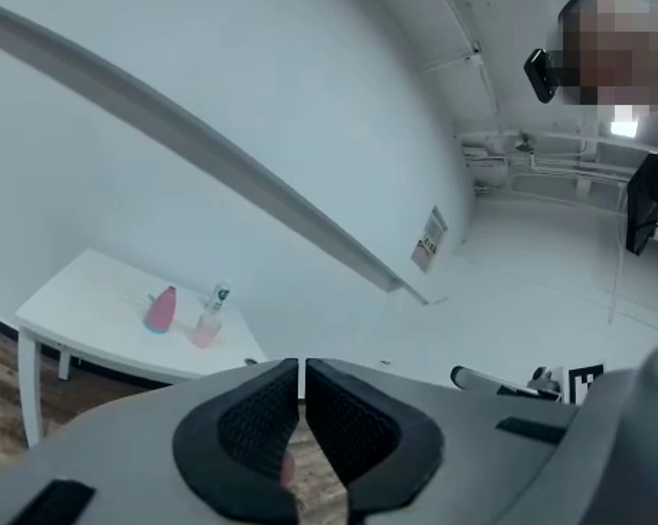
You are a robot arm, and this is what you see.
Question: Which is the closer of the two, the surface at column 321, row 200 or the surface at column 163, row 94?
Answer: The surface at column 163, row 94

Question: What's the depth of the surface at column 317, row 275 in this frame?
Answer: 1.49 m

Question: Distance, the surface at column 409, row 374 to the surface at column 392, row 187?
Answer: 1.92 m

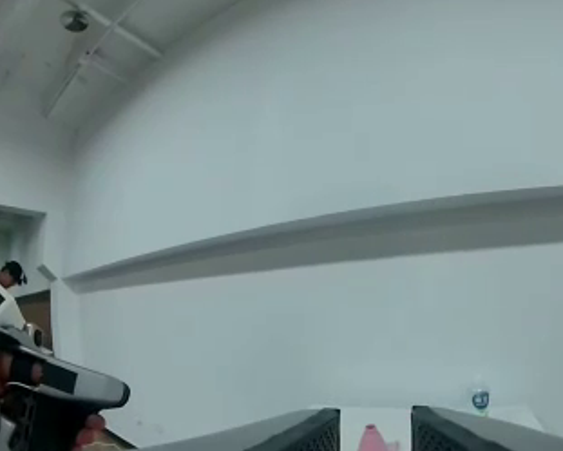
Question: Which is the closer of the two, the surface at column 339, row 198 or the surface at column 151, row 437?
Answer: The surface at column 339, row 198

Question: What's the depth of the surface at column 167, row 200 in this frame?
Answer: 1.56 m

Question: Distance, the surface at column 140, row 364 to the surface at column 167, row 200?
Answer: 1.14 m

